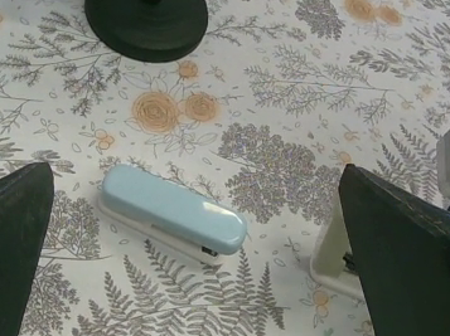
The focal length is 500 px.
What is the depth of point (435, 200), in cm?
46.1
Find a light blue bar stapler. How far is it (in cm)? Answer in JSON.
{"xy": [168, 213], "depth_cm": 33.1}
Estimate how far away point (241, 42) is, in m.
0.483
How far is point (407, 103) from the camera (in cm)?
51.1
